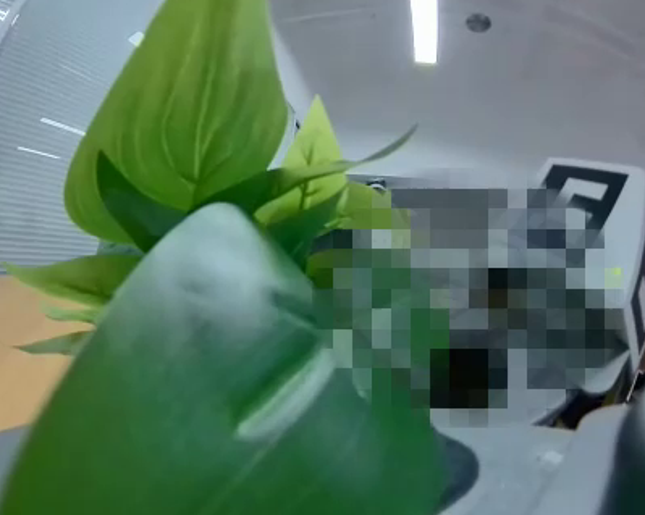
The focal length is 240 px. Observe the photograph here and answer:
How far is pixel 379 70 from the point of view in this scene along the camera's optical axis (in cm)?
261.5

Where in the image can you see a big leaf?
[206, 423]

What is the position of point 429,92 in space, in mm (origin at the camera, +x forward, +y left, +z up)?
(2811, -1405, 2024)

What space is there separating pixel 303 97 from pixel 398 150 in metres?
1.37

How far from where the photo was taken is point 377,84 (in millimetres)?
2846

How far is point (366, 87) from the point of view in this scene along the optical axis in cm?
293.7

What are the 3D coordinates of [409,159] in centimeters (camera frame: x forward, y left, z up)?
(310.4, -113.5, 124.3)

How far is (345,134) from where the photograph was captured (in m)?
3.30

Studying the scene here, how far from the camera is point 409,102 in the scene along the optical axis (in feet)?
9.91

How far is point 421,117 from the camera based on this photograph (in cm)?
304.8

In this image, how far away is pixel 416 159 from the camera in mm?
3090

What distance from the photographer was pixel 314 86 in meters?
2.80

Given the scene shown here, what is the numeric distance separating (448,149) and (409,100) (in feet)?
2.56
